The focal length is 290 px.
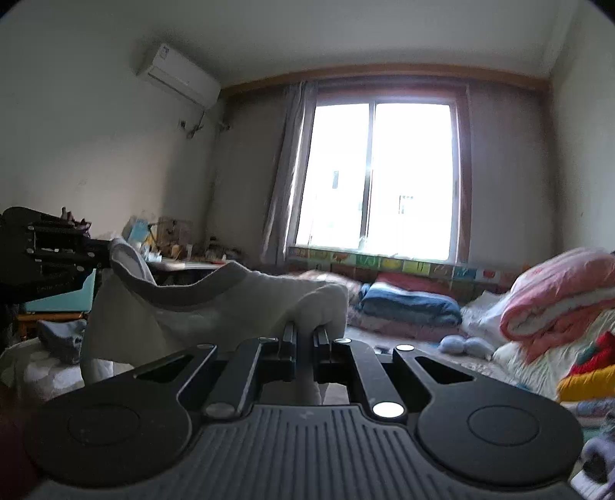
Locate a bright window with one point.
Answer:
(380, 177)

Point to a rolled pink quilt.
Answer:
(557,296)

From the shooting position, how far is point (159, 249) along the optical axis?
1.975m

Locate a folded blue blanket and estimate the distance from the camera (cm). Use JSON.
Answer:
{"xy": [411, 303], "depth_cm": 137.8}

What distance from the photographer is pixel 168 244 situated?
6.700ft

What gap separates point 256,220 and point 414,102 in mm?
1563

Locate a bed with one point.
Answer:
(424, 346)

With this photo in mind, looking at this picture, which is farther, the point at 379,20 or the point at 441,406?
the point at 379,20

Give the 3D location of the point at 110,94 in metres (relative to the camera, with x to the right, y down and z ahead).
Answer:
(-1.375, -1.176, 1.438)

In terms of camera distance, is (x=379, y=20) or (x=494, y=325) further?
(x=379, y=20)

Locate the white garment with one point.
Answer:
(231, 303)

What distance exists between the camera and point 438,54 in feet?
4.994

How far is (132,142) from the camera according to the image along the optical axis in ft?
5.588

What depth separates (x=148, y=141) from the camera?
182.8 cm

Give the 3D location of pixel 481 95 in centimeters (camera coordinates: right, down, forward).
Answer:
(131.0, -122.0, 157.5)

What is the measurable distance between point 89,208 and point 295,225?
149.9 centimetres

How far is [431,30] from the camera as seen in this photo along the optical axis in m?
1.319

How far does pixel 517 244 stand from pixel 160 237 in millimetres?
2537

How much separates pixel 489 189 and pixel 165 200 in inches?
93.47

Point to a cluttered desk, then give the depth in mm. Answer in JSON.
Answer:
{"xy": [179, 265], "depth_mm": 1547}

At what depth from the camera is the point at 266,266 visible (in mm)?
2111

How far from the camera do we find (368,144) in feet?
6.585

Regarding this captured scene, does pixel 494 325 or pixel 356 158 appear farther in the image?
pixel 356 158
